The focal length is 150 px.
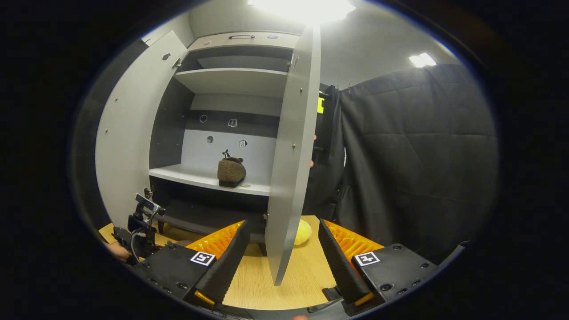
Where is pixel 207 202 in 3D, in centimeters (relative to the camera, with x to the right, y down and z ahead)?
(-38.6, 22.0, 61.1)

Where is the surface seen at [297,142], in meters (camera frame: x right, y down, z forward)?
(0.017, -0.032, 0.189)

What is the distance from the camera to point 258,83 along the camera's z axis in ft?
1.586

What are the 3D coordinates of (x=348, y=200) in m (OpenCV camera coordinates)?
(0.498, 0.329, 1.000)

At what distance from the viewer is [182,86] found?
42.0 centimetres

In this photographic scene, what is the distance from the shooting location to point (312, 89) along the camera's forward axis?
0.162 m

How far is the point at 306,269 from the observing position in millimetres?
406

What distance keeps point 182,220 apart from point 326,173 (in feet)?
3.378

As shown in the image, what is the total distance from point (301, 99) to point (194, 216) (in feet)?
1.887

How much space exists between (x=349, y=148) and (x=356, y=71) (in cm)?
97.5

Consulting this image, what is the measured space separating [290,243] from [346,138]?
1100 millimetres

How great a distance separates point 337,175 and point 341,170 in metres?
0.057

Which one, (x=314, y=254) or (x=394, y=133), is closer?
(x=314, y=254)

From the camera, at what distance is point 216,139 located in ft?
2.078

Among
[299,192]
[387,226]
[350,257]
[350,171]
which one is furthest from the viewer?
[350,171]

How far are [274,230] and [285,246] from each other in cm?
9.9

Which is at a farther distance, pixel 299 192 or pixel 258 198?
pixel 258 198

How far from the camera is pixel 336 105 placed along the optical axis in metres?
1.180

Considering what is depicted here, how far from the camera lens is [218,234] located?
0.336 ft

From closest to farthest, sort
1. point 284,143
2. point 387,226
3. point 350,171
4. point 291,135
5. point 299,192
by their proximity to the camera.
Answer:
point 299,192, point 291,135, point 284,143, point 387,226, point 350,171

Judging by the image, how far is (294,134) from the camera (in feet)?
0.681

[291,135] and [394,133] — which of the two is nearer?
[291,135]

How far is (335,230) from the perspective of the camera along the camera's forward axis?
114mm
